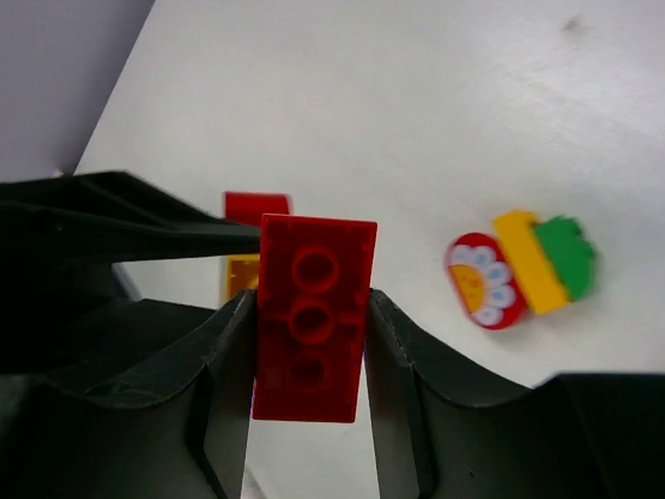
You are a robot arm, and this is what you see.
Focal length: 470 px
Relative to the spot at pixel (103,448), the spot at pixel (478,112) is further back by 292 mm.
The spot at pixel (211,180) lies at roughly 491 mm from the camera.
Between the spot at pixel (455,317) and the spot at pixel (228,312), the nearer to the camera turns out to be the spot at pixel (228,312).
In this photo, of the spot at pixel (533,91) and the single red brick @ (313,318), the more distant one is the spot at pixel (533,91).
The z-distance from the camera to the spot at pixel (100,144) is 624 mm.
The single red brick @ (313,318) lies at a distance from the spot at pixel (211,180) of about 386 mm.
